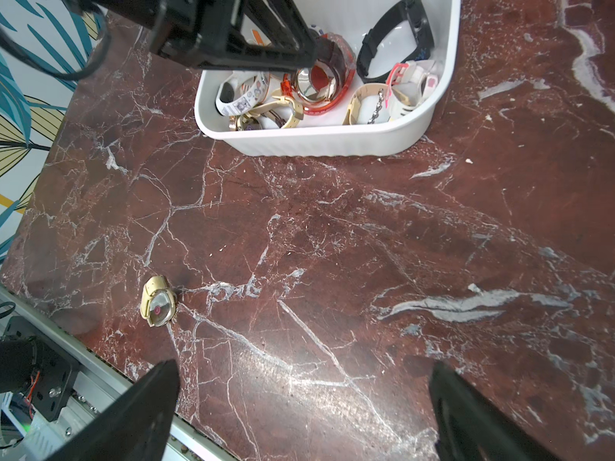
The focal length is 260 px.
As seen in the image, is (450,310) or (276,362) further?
(276,362)

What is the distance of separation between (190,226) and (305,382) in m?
0.218

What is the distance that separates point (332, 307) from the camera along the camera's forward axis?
243 mm

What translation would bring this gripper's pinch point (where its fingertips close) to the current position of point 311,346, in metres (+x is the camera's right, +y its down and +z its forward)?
(0.006, 0.051, 0.147)

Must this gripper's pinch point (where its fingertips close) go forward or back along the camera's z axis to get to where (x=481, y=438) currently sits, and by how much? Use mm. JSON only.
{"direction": "back", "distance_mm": 25}

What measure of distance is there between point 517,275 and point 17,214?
865mm

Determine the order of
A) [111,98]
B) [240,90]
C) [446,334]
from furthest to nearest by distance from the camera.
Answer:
[111,98], [240,90], [446,334]

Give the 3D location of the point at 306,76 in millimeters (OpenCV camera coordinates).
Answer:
(-1, -152, 272)

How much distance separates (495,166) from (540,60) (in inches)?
3.78

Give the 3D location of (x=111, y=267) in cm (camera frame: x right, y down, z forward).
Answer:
(-28.4, 4.9, 36.6)

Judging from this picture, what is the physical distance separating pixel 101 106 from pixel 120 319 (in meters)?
0.387

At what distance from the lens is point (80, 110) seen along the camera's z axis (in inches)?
19.77

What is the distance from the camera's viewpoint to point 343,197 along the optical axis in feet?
0.863

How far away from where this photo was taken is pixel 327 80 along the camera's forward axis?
26.0 cm

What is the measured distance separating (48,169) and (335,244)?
608mm

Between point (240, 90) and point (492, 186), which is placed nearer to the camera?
point (492, 186)

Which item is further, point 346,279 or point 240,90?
point 240,90

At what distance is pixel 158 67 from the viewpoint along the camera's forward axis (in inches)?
17.10

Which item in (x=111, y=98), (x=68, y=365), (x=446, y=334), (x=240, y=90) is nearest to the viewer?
(x=446, y=334)

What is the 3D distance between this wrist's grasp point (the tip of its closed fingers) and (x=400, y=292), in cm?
15.4

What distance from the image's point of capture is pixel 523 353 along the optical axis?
190 millimetres

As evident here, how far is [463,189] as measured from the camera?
0.742ft

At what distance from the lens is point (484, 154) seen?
0.742ft

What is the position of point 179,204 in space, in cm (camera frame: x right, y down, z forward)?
(-17.3, -3.2, 34.4)

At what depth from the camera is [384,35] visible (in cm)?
27.4

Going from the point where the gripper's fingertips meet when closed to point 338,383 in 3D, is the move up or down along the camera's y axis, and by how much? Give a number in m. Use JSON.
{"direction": "down", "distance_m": 0.074}

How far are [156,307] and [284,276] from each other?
0.509ft
